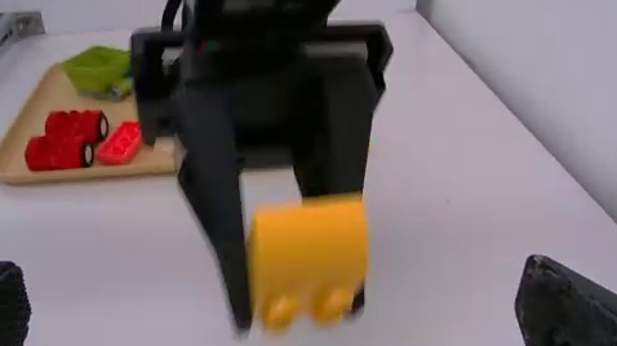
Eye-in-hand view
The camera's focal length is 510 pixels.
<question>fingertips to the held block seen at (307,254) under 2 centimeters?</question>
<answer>No</answer>
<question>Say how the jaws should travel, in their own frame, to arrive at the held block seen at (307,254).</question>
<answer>1.0 centimeters to the right, 2.7 centimeters down, 3.8 centimeters forward</answer>
